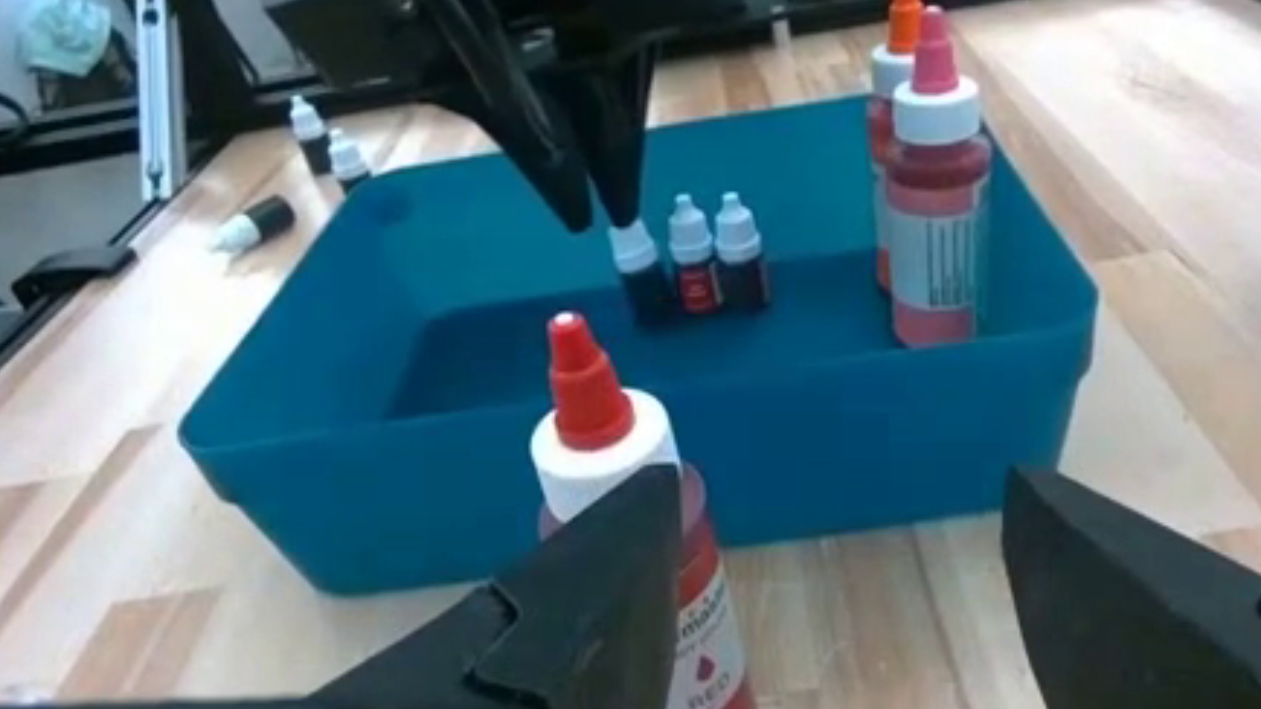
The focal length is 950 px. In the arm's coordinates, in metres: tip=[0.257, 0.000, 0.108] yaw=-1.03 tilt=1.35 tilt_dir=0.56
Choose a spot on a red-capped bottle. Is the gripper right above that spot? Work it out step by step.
Red-capped bottle: at (707, 661)
Going straight down, the gripper lands: below the image
Error right in the image ≈ -0.029 m
Error up in the image ≈ 0.052 m
Image right, in the arm's axes = (cos(yaw), sin(yaw)) = (cos(-1.03), sin(-1.03)) = (0.515, -0.857)
Image up, in the arm's axes = (-sin(yaw), cos(yaw)) = (0.857, 0.515)
Move = error right × image right + error up × image up = -0.029 × (0.515, -0.857) + 0.052 × (0.857, 0.515) = (0.030, 0.052) m
Goal = tip + move = (0.257, 0.000) + (0.030, 0.052) = (0.287, 0.052) m
Length of the move = √(0.030² + 0.052²) = 0.060 m
Lined up (within 0.02 m)? 0.060 ≥ 0.02, so no
